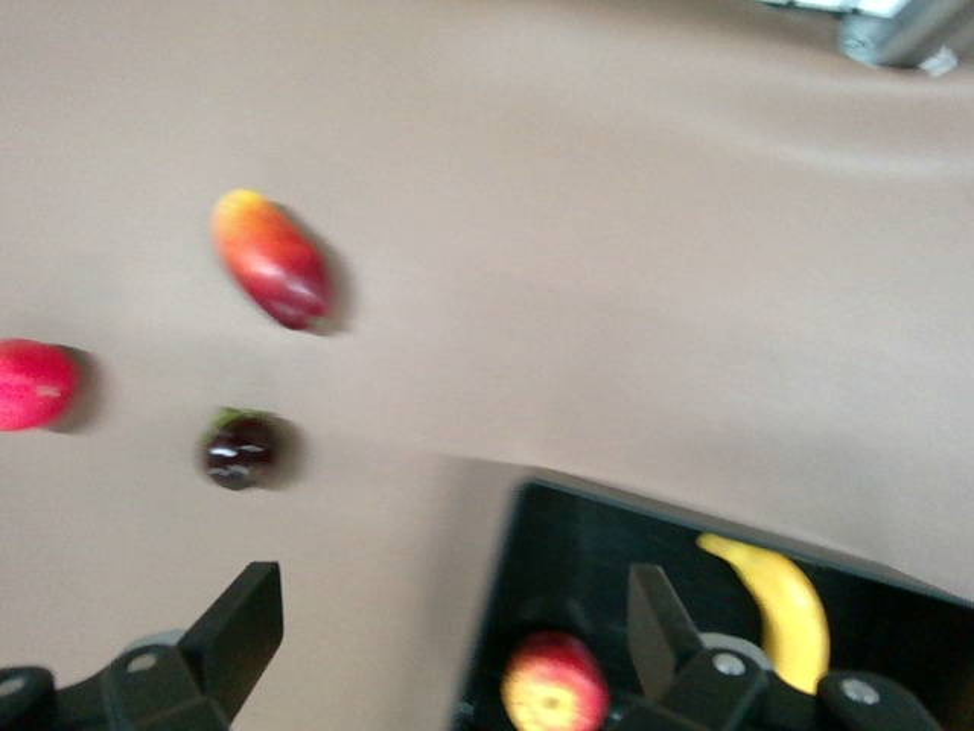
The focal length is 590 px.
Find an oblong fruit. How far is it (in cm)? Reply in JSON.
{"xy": [271, 259], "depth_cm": 43.8}
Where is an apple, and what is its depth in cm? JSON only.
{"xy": [553, 684], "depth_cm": 41.8}
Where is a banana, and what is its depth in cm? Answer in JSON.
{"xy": [793, 612], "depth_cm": 42.6}
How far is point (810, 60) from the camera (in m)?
0.461
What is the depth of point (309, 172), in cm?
49.2
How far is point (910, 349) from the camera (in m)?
0.458
